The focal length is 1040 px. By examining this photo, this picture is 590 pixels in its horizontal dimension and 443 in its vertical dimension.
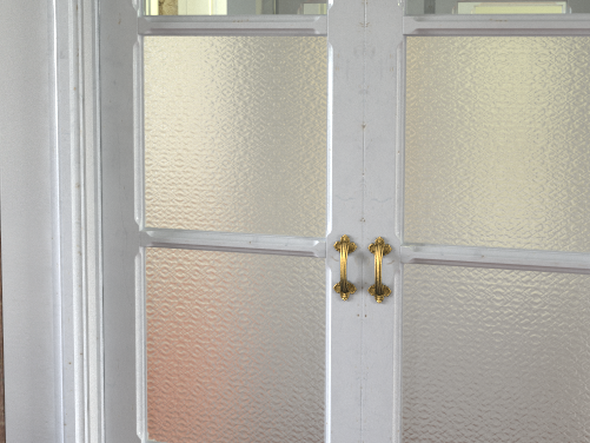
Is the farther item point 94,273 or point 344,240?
point 94,273

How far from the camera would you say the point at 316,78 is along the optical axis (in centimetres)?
190

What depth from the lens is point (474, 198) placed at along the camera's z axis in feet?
6.14

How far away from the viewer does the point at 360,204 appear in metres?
1.91

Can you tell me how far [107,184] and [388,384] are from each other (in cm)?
65

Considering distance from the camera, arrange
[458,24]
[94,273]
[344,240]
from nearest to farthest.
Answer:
[458,24]
[344,240]
[94,273]

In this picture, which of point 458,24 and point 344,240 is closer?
point 458,24

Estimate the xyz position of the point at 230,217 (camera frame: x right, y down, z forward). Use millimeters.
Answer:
(-124, -9, 1993)

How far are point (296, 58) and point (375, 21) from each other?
0.16 metres

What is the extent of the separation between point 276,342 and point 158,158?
0.42 m

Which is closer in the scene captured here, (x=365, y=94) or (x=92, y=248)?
(x=365, y=94)

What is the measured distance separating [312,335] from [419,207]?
32 cm

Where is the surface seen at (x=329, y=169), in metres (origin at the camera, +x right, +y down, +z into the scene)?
(0.06, -0.10, 1.92)

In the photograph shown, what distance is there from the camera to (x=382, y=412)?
6.47 ft

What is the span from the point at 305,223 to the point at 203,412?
0.44 metres

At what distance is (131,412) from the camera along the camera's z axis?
6.90 feet

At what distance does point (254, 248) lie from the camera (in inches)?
77.8

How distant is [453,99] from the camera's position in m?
1.85

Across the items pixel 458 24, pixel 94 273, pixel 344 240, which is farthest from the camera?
pixel 94 273

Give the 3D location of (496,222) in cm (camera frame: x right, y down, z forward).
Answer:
(36, 0, 187)

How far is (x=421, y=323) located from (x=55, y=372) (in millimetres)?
719

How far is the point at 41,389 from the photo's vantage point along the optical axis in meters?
2.09

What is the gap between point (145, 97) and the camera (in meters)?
1.99
